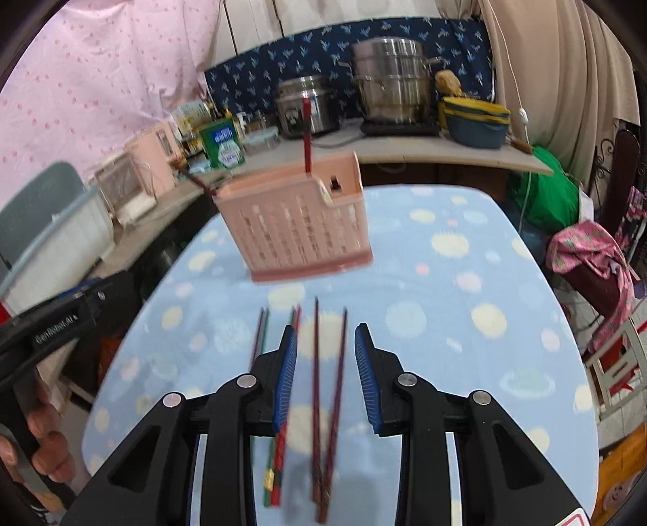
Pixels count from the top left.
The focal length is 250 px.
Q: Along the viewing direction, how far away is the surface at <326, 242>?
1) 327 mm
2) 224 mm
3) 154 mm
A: 1
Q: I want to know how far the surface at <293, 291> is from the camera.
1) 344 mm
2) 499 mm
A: 1
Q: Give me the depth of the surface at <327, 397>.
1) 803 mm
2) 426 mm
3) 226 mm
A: 3
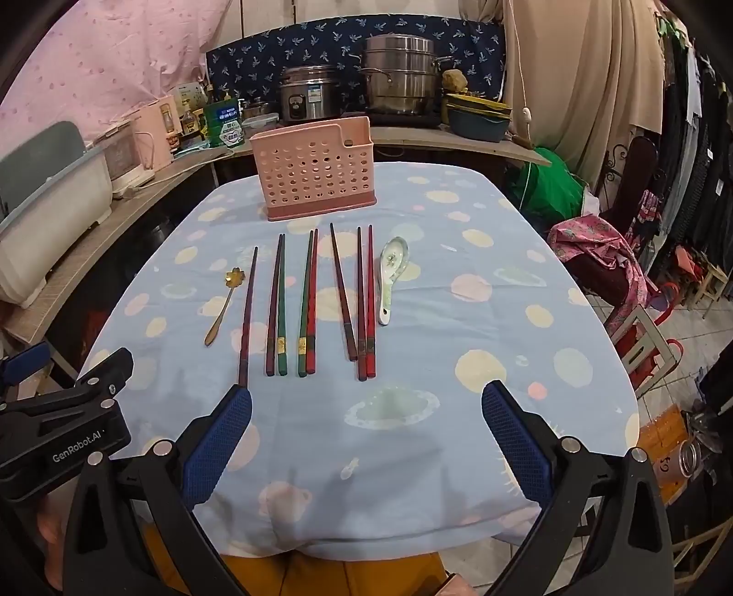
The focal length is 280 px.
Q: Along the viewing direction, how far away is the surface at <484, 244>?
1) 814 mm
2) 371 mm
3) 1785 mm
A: 2
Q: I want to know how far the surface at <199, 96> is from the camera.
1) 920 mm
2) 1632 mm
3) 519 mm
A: 1
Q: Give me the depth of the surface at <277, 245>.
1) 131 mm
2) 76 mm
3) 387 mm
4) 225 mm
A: 3
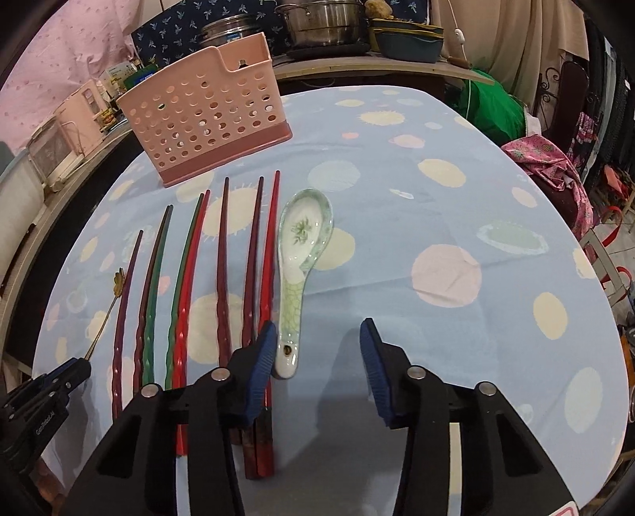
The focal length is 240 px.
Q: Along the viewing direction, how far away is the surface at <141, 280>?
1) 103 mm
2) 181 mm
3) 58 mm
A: 2
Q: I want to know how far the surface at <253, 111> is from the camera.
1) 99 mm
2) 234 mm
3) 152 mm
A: 2
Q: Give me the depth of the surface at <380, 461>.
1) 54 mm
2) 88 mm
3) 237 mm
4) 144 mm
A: 2
